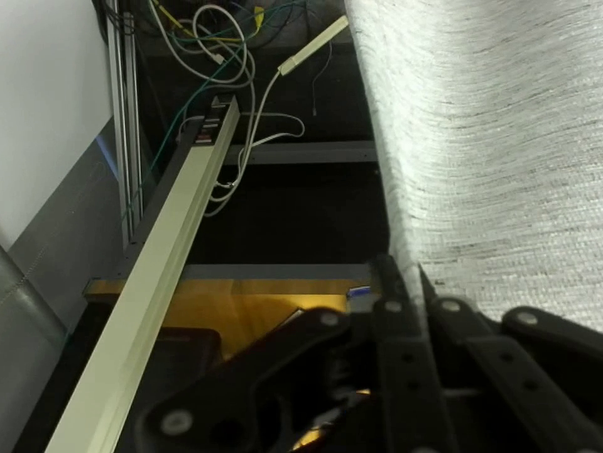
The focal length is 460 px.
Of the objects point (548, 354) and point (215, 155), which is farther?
point (215, 155)

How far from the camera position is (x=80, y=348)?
1.01 metres

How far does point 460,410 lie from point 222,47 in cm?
146.8

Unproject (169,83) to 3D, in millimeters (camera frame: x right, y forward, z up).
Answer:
(-433, 1519, 469)

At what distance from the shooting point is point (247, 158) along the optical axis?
142.2 cm

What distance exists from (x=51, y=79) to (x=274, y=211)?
68.7 cm

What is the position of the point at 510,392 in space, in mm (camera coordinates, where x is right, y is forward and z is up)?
(40, 87, -31)

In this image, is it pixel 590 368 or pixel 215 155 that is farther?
pixel 215 155

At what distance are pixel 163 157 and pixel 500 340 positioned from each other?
156.4 cm

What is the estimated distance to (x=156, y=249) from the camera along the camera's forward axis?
1.03m

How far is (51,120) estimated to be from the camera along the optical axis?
1093 mm

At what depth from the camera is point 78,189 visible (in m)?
1.20

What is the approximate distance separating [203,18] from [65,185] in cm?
62.9

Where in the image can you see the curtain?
(551, 158)

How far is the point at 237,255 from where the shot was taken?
1374 millimetres

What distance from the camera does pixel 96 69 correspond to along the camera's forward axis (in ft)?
4.22

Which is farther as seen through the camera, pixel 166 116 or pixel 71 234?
pixel 166 116

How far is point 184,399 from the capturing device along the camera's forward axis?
0.09 m

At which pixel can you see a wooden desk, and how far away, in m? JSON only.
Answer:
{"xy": [256, 307], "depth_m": 1.044}

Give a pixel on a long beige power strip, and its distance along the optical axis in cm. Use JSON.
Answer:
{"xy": [155, 271], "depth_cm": 98.1}
